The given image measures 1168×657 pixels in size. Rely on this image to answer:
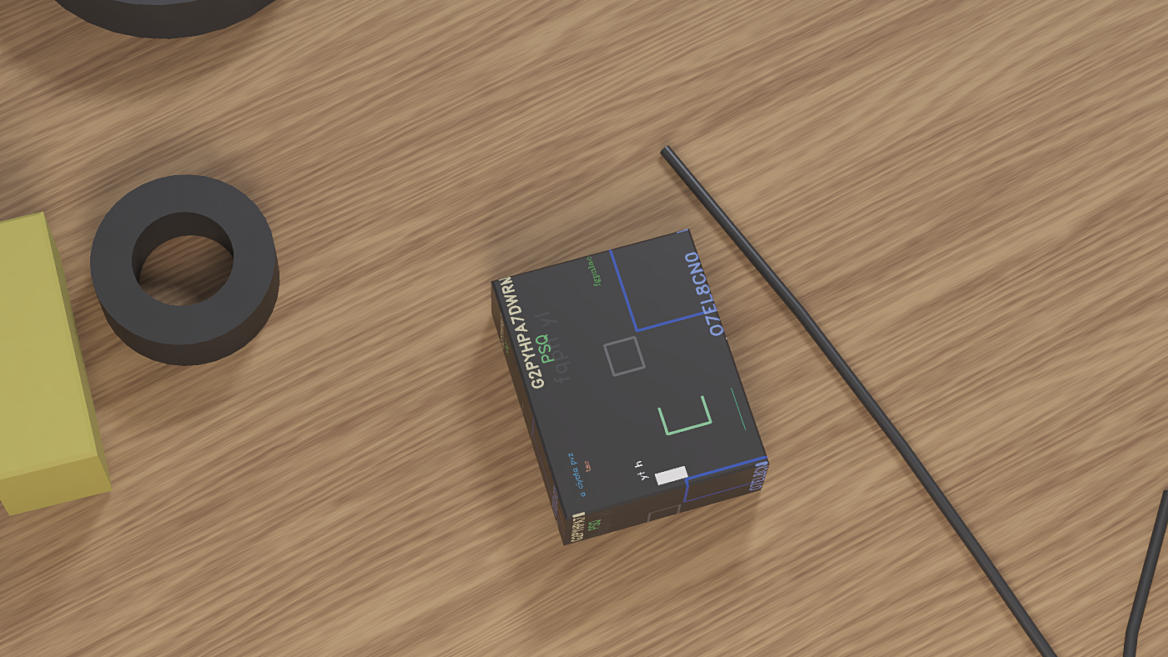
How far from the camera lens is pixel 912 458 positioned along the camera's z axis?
84.9 centimetres

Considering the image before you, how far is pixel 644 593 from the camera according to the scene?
0.83 metres

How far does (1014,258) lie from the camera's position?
879 mm

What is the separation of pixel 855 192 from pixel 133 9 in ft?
0.80

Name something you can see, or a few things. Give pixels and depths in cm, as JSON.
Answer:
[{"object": "box", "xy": [627, 386], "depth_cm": 82.9}]

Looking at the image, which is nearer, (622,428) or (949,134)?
(622,428)

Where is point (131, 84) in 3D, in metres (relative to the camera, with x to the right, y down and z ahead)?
(-0.149, -0.081, 0.892)

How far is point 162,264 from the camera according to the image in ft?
2.85

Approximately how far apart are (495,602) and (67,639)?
0.13m

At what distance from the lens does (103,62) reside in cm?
89.4

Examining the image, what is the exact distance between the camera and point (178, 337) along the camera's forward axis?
84.0cm

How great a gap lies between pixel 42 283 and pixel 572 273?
6.41 inches

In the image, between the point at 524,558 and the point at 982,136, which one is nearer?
the point at 524,558

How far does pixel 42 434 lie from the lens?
808mm

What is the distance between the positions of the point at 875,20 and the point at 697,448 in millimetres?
177

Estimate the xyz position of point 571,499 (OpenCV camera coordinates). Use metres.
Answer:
(-0.004, 0.052, 0.815)

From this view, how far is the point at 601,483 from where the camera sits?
32.18 inches
